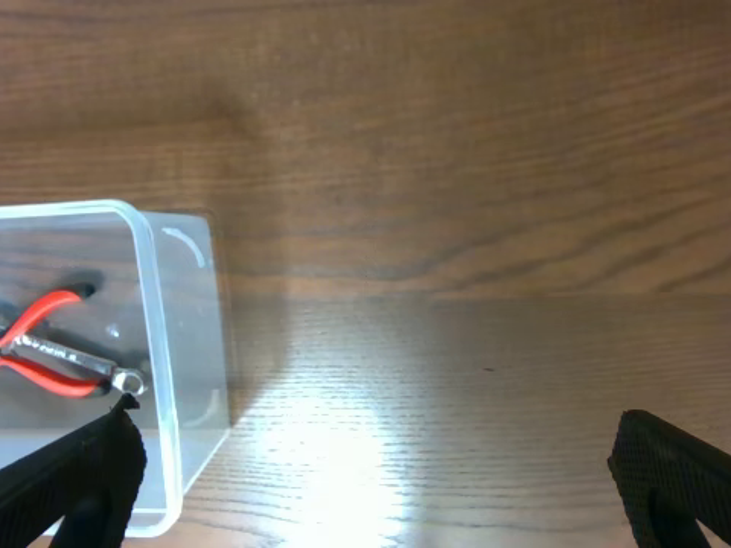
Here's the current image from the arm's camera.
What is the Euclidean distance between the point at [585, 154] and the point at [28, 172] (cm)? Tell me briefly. I'd say 38.7 centimetres.
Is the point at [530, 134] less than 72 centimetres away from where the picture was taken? Yes
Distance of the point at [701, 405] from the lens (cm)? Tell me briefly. That's 31.0 centimetres.
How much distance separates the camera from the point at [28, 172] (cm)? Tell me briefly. I'd say 36.2 centimetres.
